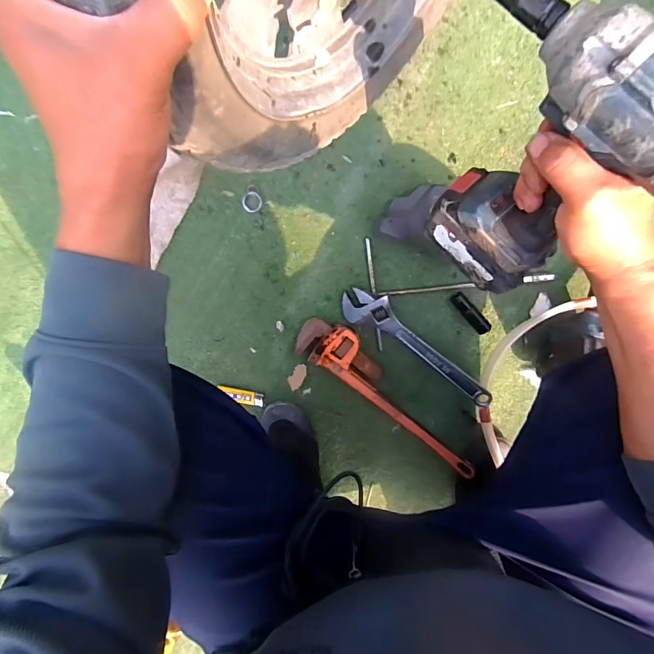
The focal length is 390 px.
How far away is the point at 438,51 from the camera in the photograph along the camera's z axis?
0.560 m

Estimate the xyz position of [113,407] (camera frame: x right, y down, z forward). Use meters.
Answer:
(-0.130, 0.049, 0.235)

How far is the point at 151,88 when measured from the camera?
0.630 feet

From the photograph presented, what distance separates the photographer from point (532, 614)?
0.254 m

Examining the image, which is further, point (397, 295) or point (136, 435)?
point (397, 295)

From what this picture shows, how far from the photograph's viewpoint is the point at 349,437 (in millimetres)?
699

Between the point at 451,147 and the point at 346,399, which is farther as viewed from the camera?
the point at 346,399

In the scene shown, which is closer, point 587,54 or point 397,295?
point 587,54

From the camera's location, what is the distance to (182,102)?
24.1 cm

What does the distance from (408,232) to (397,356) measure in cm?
20.7

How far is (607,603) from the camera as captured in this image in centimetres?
36.1

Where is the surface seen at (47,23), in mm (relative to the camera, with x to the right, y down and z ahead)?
(-130, -142, 180)

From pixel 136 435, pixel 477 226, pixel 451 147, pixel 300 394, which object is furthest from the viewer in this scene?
pixel 300 394

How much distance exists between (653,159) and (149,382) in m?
0.332

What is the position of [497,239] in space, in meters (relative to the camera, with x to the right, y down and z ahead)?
(0.163, -0.083, 0.369)

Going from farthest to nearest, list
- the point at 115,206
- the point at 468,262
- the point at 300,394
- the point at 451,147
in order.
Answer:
the point at 300,394 → the point at 451,147 → the point at 468,262 → the point at 115,206

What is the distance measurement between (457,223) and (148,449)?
345mm

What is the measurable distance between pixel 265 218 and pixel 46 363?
440 millimetres

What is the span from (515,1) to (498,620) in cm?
39.2

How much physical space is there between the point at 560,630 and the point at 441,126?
59.7 centimetres

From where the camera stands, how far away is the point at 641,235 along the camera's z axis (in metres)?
0.277

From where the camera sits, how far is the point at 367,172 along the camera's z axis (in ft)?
1.956

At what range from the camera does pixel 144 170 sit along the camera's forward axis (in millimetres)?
216
